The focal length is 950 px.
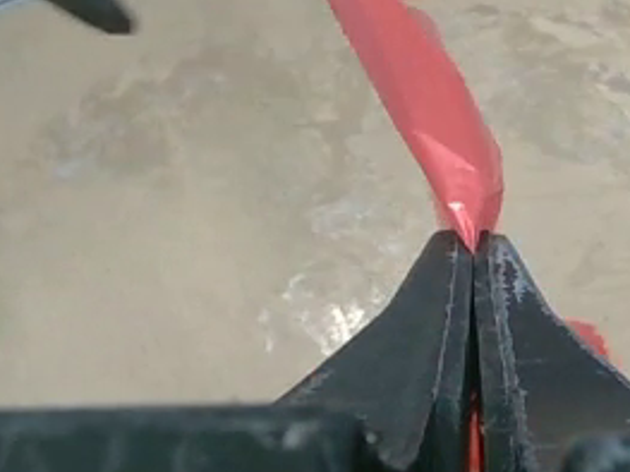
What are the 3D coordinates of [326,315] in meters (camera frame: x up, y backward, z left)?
(-0.046, -0.571, -0.008)

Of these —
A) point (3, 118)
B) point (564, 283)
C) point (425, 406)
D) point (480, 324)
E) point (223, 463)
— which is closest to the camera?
point (223, 463)

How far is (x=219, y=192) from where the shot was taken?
0.622 meters

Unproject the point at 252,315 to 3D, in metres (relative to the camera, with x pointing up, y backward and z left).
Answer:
(-0.046, -0.579, 0.035)

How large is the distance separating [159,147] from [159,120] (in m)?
0.021

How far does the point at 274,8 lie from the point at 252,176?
14.3 centimetres

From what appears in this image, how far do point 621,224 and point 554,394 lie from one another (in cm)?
51.5

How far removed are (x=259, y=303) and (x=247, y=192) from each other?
0.078 meters

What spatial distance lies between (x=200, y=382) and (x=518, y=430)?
0.500m

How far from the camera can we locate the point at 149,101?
26.18 inches

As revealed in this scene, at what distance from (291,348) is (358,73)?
20.2 centimetres

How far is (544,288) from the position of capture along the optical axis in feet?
1.828

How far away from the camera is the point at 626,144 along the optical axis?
0.594 m

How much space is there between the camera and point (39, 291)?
607 mm

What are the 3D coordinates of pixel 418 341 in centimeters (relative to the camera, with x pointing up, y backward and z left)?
(-1.1, -9.9, -1.1)

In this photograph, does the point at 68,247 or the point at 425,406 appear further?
the point at 68,247

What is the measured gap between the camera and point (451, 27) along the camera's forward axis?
66.0 centimetres

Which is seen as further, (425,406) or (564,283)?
(564,283)

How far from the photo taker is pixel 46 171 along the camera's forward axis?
2.127 feet

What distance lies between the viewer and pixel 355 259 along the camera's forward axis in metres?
0.585

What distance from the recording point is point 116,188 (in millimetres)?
634

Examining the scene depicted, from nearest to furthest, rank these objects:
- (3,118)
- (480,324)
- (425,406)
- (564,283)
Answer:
(425,406)
(480,324)
(564,283)
(3,118)

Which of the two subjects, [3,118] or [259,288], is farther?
[3,118]
